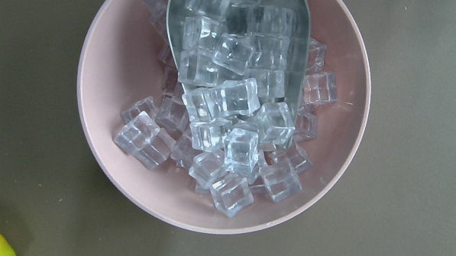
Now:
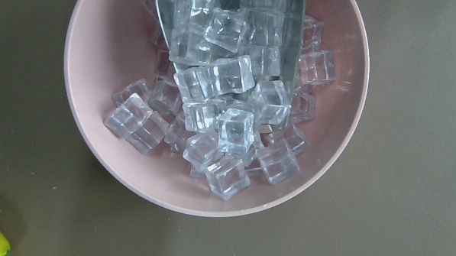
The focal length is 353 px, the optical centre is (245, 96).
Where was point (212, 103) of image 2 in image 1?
[219, 123]
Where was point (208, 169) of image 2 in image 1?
[213, 186]
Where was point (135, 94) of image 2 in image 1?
[143, 112]
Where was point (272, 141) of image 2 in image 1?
[275, 159]
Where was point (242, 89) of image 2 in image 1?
[248, 111]
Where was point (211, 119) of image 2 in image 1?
[218, 138]
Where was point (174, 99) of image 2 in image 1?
[181, 117]
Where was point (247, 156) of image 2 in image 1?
[251, 174]
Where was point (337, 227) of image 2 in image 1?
[336, 242]
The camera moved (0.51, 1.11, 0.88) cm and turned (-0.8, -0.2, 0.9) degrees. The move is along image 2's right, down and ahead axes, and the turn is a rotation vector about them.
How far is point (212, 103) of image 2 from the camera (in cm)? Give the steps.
In image 1: (219, 123)
Lens distortion: small
Corrected for the turn = (219, 123) rotated by (0.8, 0.2, -0.9) degrees = (221, 118)
Shift in y = 118 - 103 = 15 px
Pixels from centre = 118 - 96 = 22 px
Depth = (focal length * move down - pixels from centre * move ahead) / shift = (353 * 1.11 - 22 * 0.88) / 15 = (391.83 - 19.36) / 15 = 372.47 / 15 = 24.8 cm
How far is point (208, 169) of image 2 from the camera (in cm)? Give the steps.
In image 1: (213, 186)
Lens distortion: small
Corrected for the turn = (213, 186) rotated by (0.8, 0.2, -0.9) degrees = (216, 181)
Shift in y = 181 - 169 = 12 px
Pixels from centre = 181 - 96 = 85 px
Depth = (focal length * move down - pixels from centre * move ahead) / shift = (353 * 1.11 - 85 * 0.88) / 12 = (391.83 - 74.8) / 12 = 317.03 / 12 = 26.4 cm
